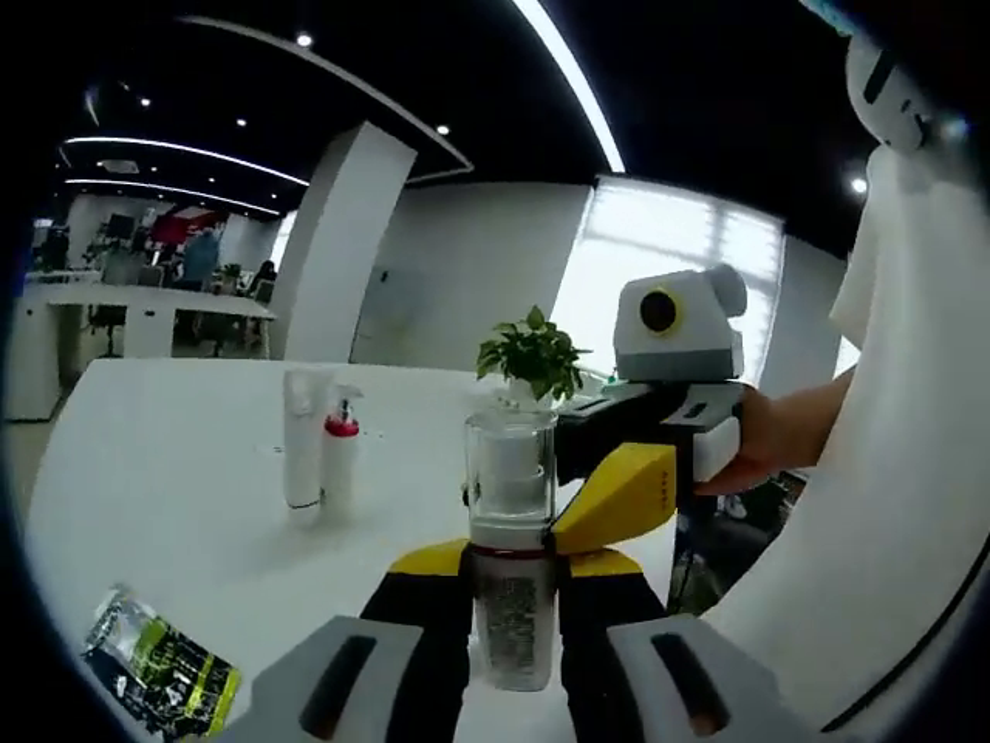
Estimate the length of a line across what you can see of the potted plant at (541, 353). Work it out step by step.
Real span ≈ 26.8 cm
Edges: (510, 388), (561, 331)
Apparent span = √((561 − 510)² + (388 − 331)²) = 76 px
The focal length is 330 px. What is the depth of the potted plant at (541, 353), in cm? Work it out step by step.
Distance from the camera = focal length × real span / apparent span = 330 × 26.8 / 76 = 116.4 cm
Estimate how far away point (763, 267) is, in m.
1.811
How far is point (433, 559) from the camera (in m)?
0.089
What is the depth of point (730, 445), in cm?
12.1
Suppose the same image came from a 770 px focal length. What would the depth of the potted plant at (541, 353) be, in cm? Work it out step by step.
Distance from the camera = focal length × real span / apparent span = 770 × 26.8 / 76 = 271.5 cm
